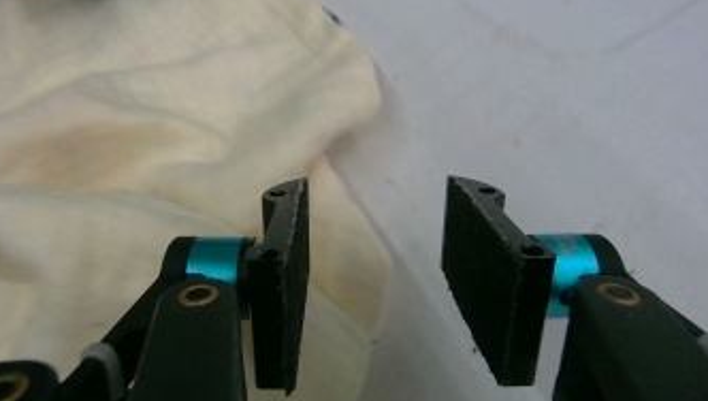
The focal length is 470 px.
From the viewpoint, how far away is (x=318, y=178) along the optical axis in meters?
0.148

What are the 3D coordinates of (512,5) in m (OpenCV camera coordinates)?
(0.060, -0.074, 0.177)

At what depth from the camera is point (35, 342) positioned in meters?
0.119

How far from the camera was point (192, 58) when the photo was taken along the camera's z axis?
0.622ft

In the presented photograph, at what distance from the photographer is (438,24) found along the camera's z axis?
0.587 ft

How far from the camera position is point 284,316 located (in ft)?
0.234

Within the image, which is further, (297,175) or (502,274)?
(297,175)

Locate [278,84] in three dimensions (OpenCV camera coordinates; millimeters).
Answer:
(-29, -44, 175)

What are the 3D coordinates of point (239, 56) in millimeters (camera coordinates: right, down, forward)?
(-46, -58, 184)

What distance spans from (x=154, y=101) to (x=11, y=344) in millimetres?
98

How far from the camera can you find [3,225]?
14.3 centimetres

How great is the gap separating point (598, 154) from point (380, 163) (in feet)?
0.214

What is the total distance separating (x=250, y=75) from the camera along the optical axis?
17.9 centimetres

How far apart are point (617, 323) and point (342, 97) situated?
11.7 cm

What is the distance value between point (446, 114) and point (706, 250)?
0.081 meters

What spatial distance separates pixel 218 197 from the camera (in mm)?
148

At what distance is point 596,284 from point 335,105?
10.6 cm

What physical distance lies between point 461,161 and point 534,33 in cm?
6.0

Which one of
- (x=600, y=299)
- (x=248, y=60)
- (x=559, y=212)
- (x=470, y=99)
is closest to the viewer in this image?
(x=600, y=299)

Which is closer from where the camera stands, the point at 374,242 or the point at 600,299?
the point at 600,299

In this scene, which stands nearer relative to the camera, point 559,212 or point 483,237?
point 483,237

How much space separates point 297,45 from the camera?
18.2 centimetres

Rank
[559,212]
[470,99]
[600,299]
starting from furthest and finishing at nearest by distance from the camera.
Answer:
[470,99] > [559,212] > [600,299]
